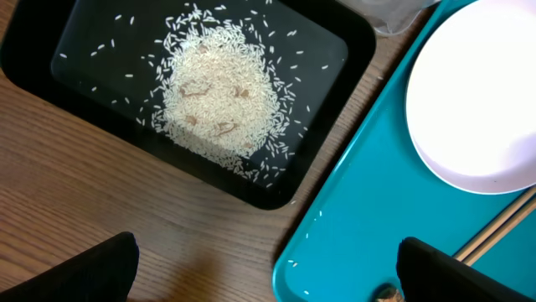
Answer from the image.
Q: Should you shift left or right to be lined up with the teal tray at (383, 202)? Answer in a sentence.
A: To line up with the teal tray at (383, 202), the gripper must shift right.
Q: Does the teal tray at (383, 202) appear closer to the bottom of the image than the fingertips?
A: No.
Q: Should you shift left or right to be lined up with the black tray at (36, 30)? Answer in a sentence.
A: To line up with the black tray at (36, 30), the gripper must shift left.
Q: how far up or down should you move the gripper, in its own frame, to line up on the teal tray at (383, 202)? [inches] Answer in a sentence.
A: The TCP, moving up or down in the tool frame to center on the teal tray at (383, 202), needs to go 4.1 in down.
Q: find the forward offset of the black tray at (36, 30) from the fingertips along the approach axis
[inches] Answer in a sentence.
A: The approach-axis offset between the TCP and the black tray at (36, 30) is 7.2 in.
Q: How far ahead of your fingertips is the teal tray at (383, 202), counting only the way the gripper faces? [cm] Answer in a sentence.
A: In the pointing direction, the distance still to close between the jaws and the teal tray at (383, 202) is 16.6 cm.
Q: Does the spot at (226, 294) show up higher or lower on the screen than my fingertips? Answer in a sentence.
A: In the photo, the spot at (226, 294) appears lower than the fingertips.
